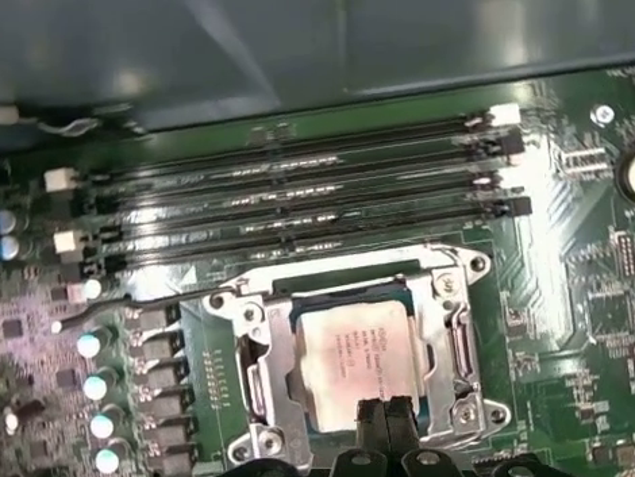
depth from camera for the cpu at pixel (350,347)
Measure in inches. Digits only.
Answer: 7.4
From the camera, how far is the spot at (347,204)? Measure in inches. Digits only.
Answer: 7.5
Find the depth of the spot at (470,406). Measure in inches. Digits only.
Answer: 7.4
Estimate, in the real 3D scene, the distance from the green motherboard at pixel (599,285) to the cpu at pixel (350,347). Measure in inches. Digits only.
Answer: 3.7
